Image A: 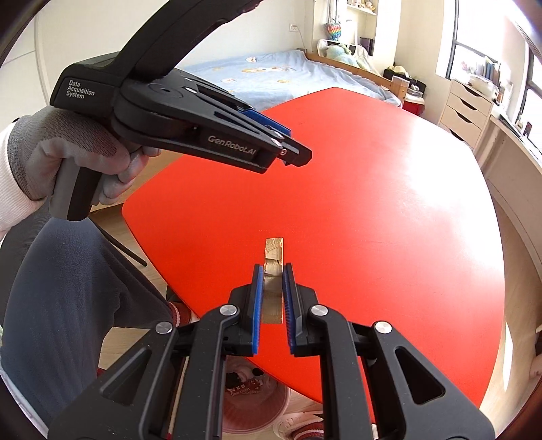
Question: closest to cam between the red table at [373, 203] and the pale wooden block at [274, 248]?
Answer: the pale wooden block

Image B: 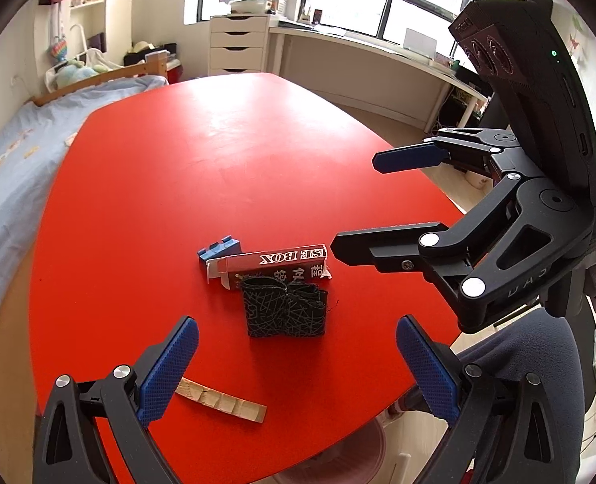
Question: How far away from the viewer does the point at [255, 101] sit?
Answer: approx. 414 mm

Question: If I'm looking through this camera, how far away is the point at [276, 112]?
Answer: approx. 386 mm

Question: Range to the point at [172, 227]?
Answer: approx. 203 mm

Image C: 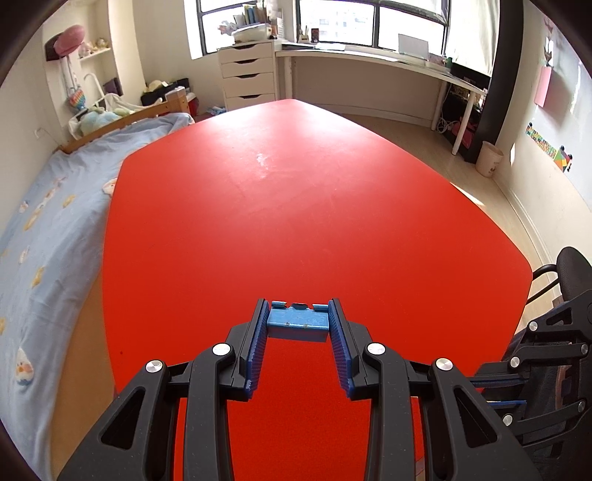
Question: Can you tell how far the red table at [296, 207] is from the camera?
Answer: approx. 272 mm

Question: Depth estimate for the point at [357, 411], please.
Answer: approx. 138 mm

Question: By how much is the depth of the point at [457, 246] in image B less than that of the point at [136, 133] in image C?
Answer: 573 mm

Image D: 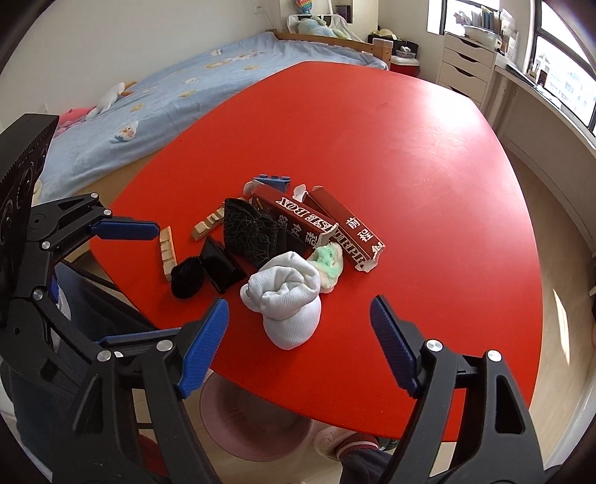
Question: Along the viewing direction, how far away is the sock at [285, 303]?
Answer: approx. 109 mm

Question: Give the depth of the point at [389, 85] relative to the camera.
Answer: approx. 395 mm

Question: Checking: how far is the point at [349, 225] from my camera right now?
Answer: approx. 169 mm

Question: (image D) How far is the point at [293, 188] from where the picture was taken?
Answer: approx. 217 mm

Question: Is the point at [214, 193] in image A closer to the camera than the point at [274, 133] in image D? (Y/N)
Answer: Y

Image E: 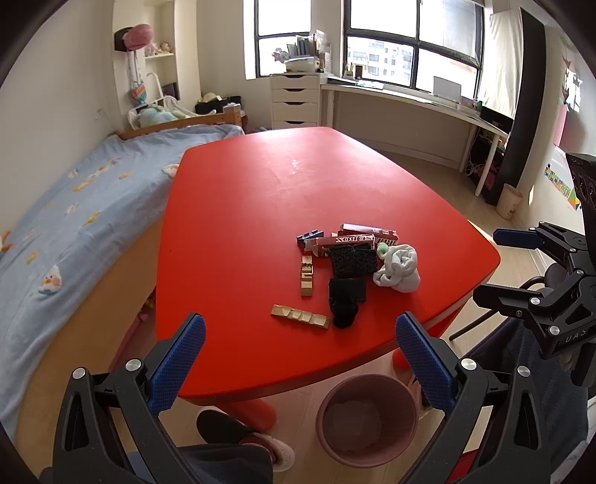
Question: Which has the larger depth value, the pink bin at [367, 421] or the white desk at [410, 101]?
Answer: the white desk

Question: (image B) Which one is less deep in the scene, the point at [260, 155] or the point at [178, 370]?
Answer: the point at [178, 370]

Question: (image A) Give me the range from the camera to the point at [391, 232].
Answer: approx. 203 mm

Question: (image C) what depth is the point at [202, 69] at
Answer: approx. 1378 mm

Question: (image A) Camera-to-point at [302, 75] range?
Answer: approx. 959 mm

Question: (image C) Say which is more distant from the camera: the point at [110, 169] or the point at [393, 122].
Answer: the point at [393, 122]

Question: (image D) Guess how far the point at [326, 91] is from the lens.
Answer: approx. 365 mm

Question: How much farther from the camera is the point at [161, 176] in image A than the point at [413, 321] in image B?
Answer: 170 mm

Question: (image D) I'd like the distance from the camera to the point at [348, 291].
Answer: approx. 156 mm

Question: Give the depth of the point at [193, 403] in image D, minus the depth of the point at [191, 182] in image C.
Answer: 155 mm

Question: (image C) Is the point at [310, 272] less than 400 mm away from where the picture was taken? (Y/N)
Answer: Y

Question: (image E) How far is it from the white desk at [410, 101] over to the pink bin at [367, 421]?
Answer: approx. 1646 mm

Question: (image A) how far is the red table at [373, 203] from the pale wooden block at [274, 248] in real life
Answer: approx. 158 mm

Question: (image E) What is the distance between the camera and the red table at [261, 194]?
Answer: approx. 397 mm

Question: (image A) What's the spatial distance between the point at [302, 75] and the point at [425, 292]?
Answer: approx. 1193 mm

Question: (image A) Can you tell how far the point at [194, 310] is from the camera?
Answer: approx. 152 mm

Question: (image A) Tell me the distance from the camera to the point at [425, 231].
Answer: approx. 202 mm

